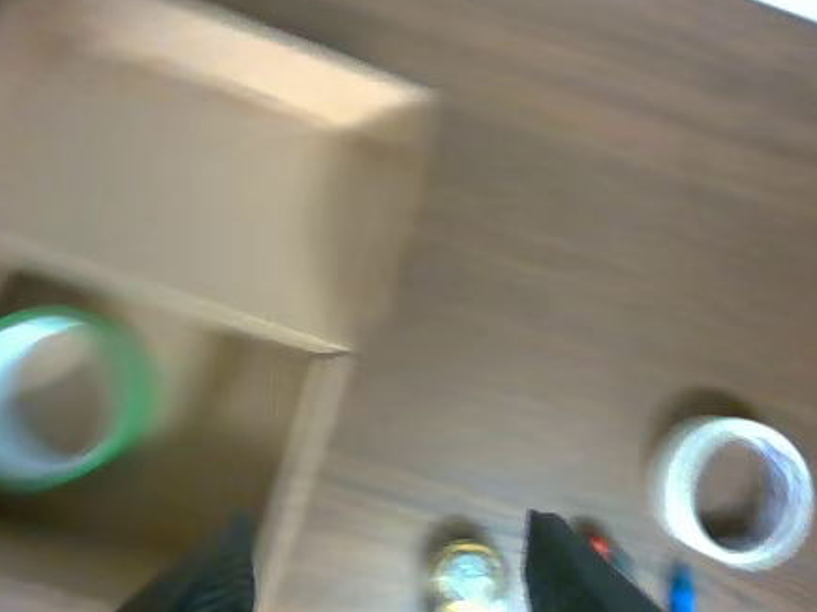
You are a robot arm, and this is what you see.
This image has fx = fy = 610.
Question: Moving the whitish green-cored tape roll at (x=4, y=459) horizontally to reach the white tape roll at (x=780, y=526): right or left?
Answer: right

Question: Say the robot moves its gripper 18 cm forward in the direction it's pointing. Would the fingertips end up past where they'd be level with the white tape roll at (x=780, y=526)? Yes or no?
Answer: no

